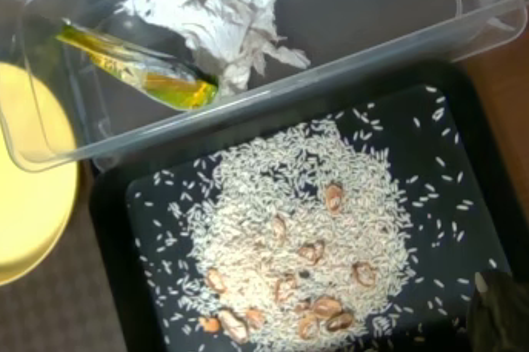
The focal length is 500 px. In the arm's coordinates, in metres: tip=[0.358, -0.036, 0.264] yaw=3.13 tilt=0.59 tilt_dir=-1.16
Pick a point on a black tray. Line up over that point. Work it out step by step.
Black tray: at (397, 97)
Spot straight below the gripper: (317, 215)
Offset right in the image ≈ 0.056 m
Offset up in the image ≈ 0.083 m
Image right, in the arm's axes = (cos(yaw), sin(yaw)) = (cos(3.13), sin(3.13)) = (-1.000, 0.012)
Image up, in the arm's axes = (-sin(yaw), cos(yaw)) = (-0.012, -1.000)
Move = offset right * image right + offset up * image up = 0.056 * (-1.000, 0.012) + 0.083 * (-0.012, -1.000) = (-0.057, -0.082) m
Target = tip + move = (0.358, -0.036) + (-0.057, -0.082) = (0.301, -0.118) m
Distance to move = sqrt((-0.057)^2 + (-0.082)^2) = 0.100 m
Lined up to begin with (within 0.02 m)? 0.100 >= 0.02, so no
